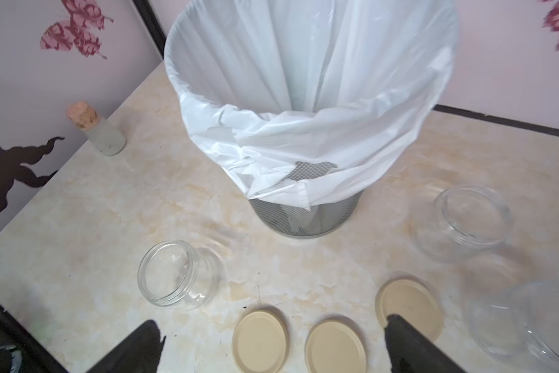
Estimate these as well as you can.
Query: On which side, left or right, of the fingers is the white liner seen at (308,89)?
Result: Right.
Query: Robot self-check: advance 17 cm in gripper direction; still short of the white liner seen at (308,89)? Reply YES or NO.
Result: YES.
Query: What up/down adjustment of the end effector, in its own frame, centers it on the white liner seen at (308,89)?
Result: Up 6.8 cm.
